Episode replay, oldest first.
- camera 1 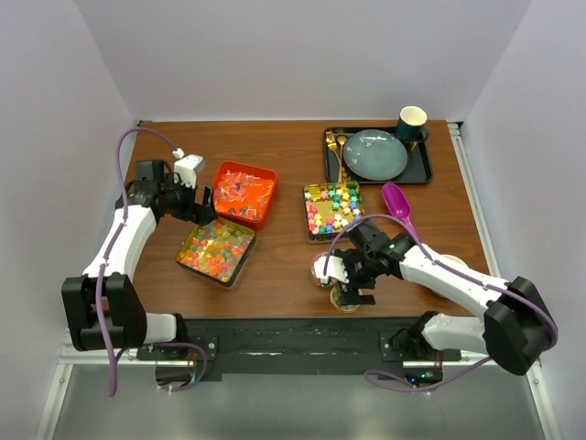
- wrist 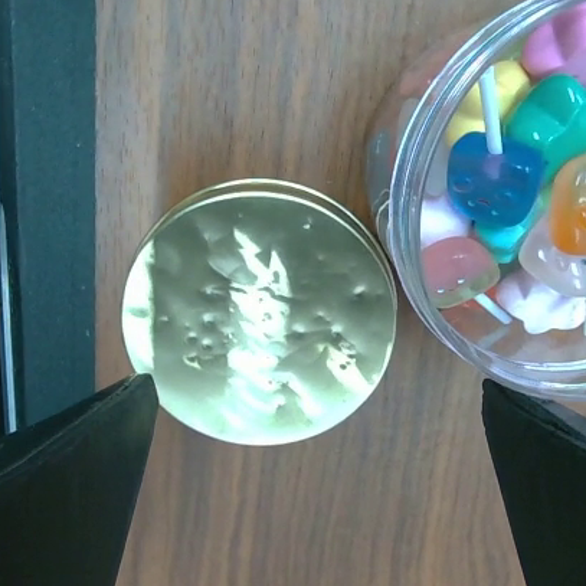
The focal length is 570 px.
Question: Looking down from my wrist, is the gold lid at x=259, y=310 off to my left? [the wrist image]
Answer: yep

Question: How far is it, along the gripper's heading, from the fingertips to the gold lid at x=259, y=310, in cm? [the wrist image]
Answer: 2.9 cm

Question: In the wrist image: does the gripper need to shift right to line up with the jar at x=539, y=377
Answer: yep

